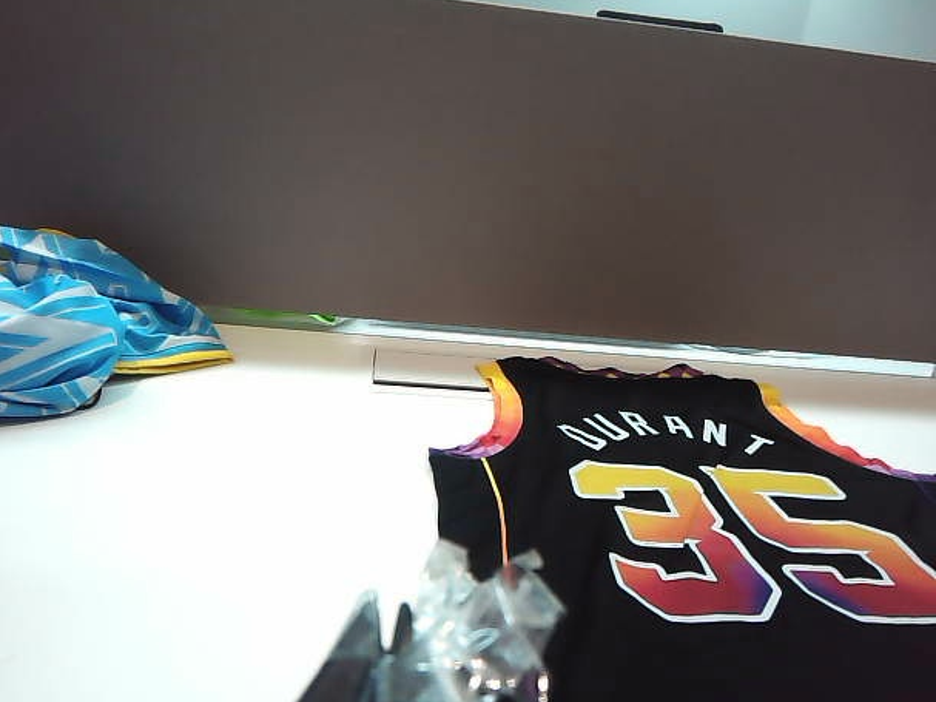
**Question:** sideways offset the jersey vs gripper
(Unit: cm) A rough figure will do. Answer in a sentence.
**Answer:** The horizontal offset in the image from the tool tip to the jersey is 19 cm right.

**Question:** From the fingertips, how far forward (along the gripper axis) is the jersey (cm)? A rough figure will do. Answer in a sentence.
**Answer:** Along the tool axis, the jersey sits beyond the tool tip by 26 cm.

